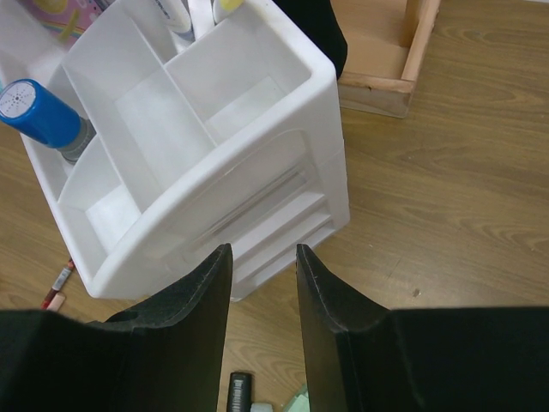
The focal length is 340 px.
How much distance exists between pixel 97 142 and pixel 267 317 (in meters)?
0.27

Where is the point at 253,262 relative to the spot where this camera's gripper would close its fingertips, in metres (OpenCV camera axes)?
(-0.015, 0.030, 0.156)

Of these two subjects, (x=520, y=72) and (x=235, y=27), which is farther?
(x=520, y=72)

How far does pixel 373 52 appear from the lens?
43.1cm

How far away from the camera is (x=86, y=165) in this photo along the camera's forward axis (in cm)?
19.4

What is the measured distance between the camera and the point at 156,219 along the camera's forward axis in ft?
0.50

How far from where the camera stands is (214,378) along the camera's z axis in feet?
0.36

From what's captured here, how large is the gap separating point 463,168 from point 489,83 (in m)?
0.11

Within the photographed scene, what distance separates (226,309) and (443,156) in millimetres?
342

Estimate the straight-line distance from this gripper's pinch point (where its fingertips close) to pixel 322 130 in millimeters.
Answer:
68

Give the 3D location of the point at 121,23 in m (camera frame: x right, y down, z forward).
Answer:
(-0.090, -0.106, 0.192)

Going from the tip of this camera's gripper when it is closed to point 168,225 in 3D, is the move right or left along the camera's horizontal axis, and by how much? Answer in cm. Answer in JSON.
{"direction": "left", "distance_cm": 4.6}

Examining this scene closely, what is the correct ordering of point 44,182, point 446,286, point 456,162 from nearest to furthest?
1. point 44,182
2. point 446,286
3. point 456,162

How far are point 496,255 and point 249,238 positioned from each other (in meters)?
0.26

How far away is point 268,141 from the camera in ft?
0.49

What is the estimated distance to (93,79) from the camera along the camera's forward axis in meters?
0.21

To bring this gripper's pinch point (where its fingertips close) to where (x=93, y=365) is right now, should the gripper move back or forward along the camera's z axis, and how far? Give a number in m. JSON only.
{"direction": "back", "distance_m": 0.104}

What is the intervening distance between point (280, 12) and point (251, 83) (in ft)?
0.21

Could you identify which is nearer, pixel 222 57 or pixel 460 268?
pixel 222 57

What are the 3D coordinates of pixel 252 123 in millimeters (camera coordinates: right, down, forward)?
(-10, -36, 142)

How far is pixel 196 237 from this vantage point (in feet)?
0.68

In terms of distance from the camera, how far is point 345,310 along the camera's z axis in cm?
7.8

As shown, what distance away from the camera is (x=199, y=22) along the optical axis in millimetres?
185

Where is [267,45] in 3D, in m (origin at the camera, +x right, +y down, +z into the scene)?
(-0.005, -0.085, 0.177)

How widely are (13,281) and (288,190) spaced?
462 mm

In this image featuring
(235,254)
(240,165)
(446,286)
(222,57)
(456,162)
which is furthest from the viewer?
(456,162)
